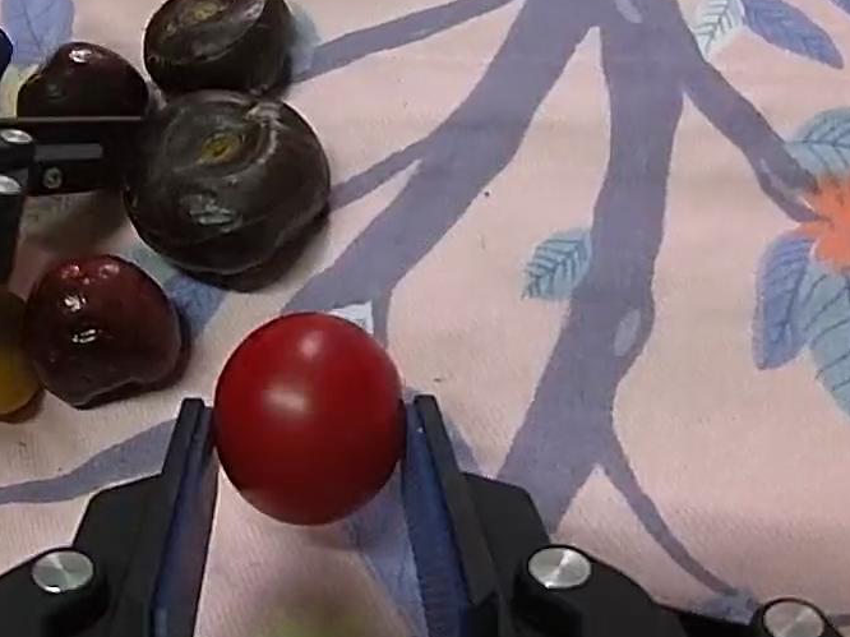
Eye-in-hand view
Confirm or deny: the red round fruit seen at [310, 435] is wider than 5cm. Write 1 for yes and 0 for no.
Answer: 0
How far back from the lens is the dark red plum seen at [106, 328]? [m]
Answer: 0.152m or so.
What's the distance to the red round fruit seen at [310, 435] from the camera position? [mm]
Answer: It's about 107mm away.
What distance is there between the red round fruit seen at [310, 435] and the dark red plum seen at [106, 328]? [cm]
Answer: They're about 6.1cm apart.
